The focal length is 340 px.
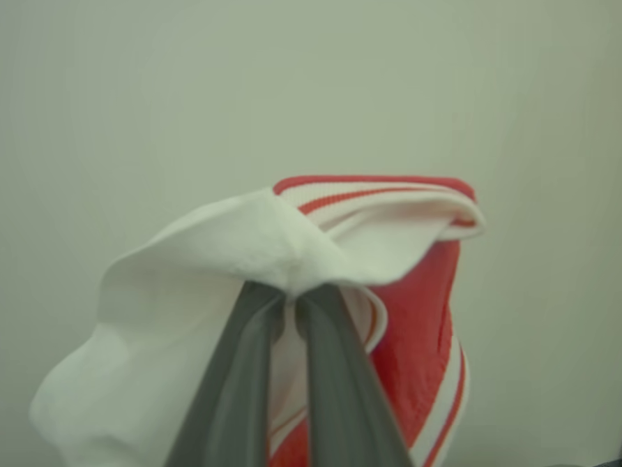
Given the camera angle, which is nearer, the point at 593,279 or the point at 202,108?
the point at 202,108

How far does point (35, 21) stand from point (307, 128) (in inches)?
19.14

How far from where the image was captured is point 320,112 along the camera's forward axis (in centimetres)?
69.1

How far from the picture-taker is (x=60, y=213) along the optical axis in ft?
1.81

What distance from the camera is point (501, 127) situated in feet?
2.66

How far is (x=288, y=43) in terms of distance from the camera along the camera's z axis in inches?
26.02

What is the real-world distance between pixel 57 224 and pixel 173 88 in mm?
311

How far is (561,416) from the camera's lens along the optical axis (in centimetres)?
98.0

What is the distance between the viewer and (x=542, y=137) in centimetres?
85.2

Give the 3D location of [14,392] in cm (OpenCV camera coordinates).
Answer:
(-52.2, 28.0, 53.2)

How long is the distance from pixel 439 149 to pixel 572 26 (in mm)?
451

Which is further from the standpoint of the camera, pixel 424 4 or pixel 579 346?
pixel 579 346

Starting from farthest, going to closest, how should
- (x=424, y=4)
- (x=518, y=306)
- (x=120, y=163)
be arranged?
1. (x=518, y=306)
2. (x=424, y=4)
3. (x=120, y=163)

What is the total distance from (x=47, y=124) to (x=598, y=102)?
1.19m

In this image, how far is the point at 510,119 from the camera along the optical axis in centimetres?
81.5

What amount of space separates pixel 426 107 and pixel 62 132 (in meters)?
0.68

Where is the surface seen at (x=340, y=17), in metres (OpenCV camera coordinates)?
(0.053, -0.405, 0.685)

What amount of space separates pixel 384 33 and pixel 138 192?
556mm

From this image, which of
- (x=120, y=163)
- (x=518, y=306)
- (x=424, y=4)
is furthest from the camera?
(x=518, y=306)

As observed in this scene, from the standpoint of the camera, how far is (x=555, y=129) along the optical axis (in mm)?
863

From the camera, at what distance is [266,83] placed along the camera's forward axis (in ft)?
2.15

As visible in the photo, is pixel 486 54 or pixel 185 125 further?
pixel 486 54

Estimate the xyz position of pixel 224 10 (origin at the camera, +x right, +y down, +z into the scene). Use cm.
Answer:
(-15.4, -39.4, 62.2)
